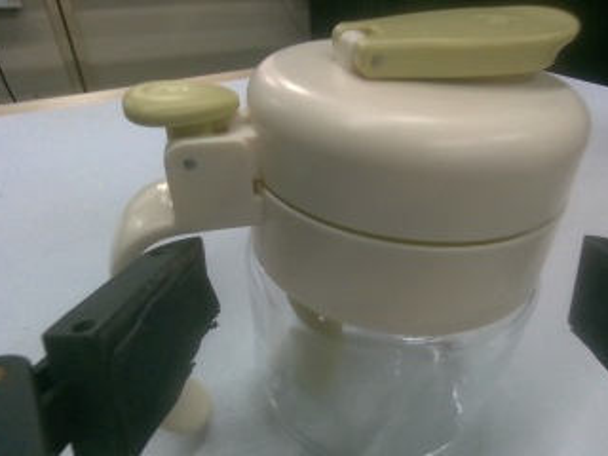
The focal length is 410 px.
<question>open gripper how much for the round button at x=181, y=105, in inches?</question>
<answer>Around 0.4 in</answer>
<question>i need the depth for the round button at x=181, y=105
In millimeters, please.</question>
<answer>Around 77 mm</answer>
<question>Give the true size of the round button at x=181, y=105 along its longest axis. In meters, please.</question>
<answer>Around 0.020 m</answer>
